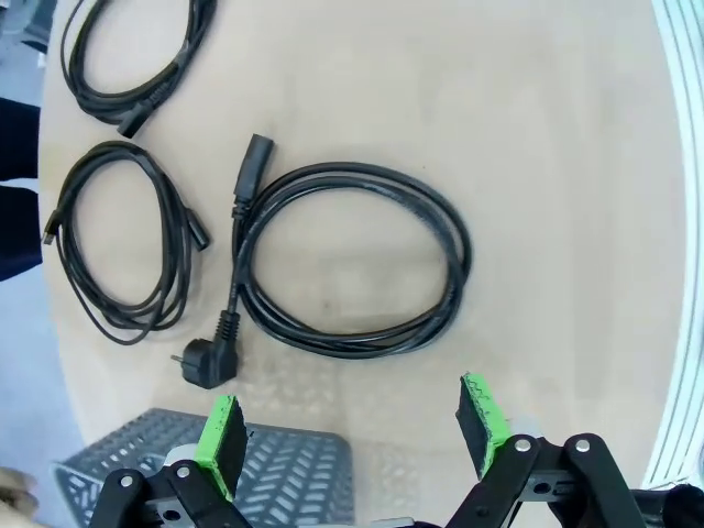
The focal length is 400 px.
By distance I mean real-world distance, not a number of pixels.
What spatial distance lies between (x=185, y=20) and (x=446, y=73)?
220 mm

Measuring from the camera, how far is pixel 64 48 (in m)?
0.291

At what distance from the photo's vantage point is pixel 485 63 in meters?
0.242

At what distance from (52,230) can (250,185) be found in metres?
0.211

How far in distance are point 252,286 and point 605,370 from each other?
0.914 ft

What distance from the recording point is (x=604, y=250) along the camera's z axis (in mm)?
247

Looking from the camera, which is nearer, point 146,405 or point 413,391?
point 413,391

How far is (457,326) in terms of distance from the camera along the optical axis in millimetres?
271

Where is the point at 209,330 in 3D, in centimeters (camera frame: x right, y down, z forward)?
(-11.3, 5.0, 30.4)

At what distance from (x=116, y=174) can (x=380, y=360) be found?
0.888 ft

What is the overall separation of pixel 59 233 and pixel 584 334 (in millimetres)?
465

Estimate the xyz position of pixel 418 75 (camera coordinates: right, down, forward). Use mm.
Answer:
(48, -134, 251)

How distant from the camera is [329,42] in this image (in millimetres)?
256

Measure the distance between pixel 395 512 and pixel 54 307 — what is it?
0.391 metres

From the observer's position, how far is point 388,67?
9.96 inches

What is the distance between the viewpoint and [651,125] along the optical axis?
0.740 ft

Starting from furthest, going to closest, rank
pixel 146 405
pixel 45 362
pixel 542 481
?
pixel 45 362, pixel 146 405, pixel 542 481

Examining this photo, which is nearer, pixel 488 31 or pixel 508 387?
pixel 488 31

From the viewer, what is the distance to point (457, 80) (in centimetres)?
24.7

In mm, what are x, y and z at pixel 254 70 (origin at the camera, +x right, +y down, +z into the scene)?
(-71, -148, 268)

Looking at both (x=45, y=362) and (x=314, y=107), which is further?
(x=45, y=362)

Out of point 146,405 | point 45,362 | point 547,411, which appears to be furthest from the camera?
point 45,362

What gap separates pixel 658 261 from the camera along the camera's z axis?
0.239 m
